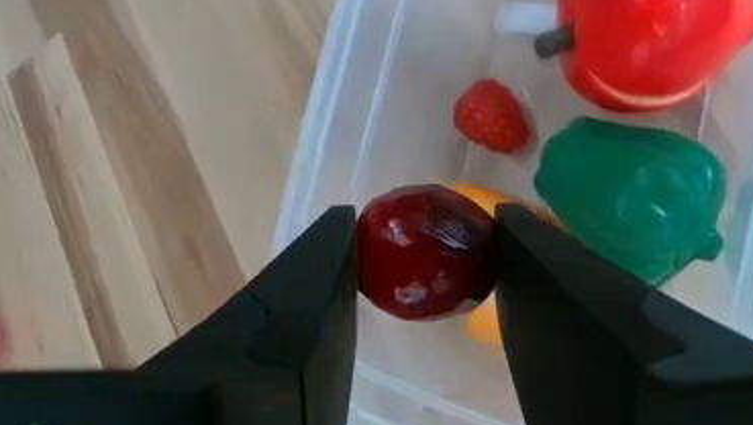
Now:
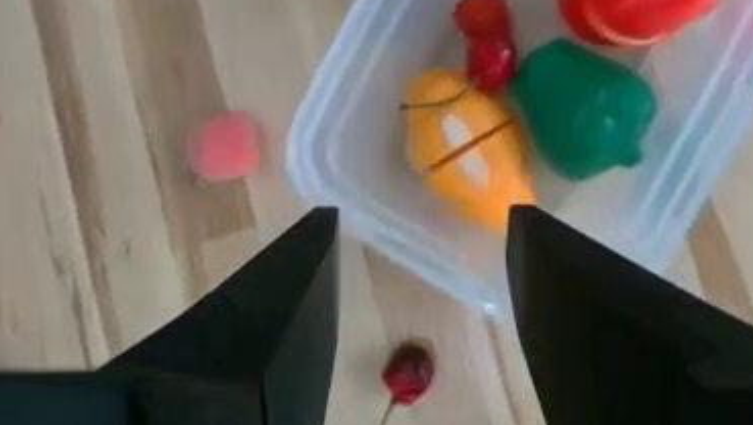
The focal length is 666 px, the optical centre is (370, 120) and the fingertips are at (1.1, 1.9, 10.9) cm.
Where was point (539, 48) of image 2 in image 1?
[556, 135]
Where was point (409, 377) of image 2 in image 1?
out of view
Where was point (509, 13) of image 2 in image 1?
[520, 103]
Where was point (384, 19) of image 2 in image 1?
[348, 137]
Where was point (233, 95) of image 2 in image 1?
[249, 263]
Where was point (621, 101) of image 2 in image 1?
[669, 176]
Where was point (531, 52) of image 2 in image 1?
[547, 142]
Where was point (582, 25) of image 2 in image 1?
[598, 96]
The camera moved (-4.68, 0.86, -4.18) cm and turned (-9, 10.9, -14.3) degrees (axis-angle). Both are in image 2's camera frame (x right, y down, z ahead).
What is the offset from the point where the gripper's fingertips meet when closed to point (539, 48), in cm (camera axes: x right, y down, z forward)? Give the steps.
Match in image 1: (556, 135)
Lens distortion: small
With the camera's turn undone = (556, 135) rotated by (9, -10.9, 14.3) degrees = (430, 61)
Shift in x = 430 - 539 = -109 px
Pixels from centre = 430 - 370 = 60 px
Depth = (focal length * move right - pixels from centre * move ahead) / shift = (666 * (-4.68) - 60 * (-4.18)) / (-109) = (-3116.88 - (-250.8)) / (-109) = -2866.08 / (-109) = 26.3 cm
Right of the camera = (x - centre x) * depth / focal length = (539 - 370) * 26.3 / 666 = 6.7 cm
Down from the camera = (y - centre y) * depth / focal length = (48 - 120) * 26.3 / 666 = -2.8 cm
From the fingertips = (right, down, depth) - fingertips = (6.7, -2.8, 26.3) - (1.1, 1.9, 10.9) = (5.6, -4.7, 15.4) cm
Between the fingers? no
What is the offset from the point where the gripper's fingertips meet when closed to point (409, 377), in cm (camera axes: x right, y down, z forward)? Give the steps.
Match in image 1: out of view, so can't triangulate
Estimated depth ~ 27.5 cm
Right of the camera = (x - centre x) * depth / focal length = (409 - 370) * 27.5 / 666 = 1.6 cm
Down from the camera = (y - centre y) * depth / focal length = (377 - 120) * 27.5 / 666 = 10.6 cm
From the fingertips = (right, down, depth) - fingertips = (1.6, 10.6, 27.5) - (1.1, 1.9, 10.9) = (0.5, 8.7, 16.6) cm
Between the fingers? no
